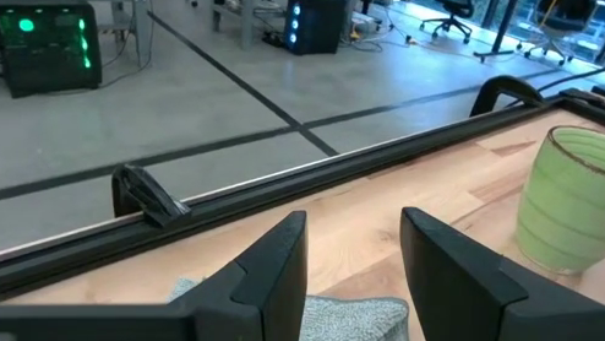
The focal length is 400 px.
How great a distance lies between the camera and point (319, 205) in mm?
367

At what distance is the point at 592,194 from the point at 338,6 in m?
3.522

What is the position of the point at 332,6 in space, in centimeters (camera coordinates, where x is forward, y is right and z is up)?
(344.9, 26.7, 144.7)

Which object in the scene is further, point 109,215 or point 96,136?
point 96,136

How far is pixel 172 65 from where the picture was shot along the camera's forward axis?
2961 mm

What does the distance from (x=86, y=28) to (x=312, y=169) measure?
2.417 metres

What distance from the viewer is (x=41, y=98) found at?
227.5 cm

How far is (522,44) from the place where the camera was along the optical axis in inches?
176.29

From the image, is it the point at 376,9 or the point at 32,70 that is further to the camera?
the point at 376,9

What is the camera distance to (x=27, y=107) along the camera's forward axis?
217.5 cm

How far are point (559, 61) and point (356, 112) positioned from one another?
3.169 m

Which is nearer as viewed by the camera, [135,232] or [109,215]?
[135,232]

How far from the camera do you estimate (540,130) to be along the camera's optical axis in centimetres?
59.3

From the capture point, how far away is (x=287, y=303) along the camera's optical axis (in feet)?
0.247

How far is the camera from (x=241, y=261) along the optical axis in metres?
0.074

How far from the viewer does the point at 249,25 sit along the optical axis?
344.4cm

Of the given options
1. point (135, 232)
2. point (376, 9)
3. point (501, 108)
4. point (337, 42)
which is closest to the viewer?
point (135, 232)

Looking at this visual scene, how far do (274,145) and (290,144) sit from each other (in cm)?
9.4

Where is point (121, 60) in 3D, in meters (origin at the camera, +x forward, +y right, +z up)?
(2.917, -1.324, 0.805)

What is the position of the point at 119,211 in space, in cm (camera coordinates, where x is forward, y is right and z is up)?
(33.3, -15.1, -3.4)

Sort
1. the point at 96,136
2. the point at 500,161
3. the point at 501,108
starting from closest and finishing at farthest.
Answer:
the point at 500,161 < the point at 501,108 < the point at 96,136

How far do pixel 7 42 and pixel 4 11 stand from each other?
0.156 metres

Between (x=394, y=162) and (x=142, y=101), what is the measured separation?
7.441 ft
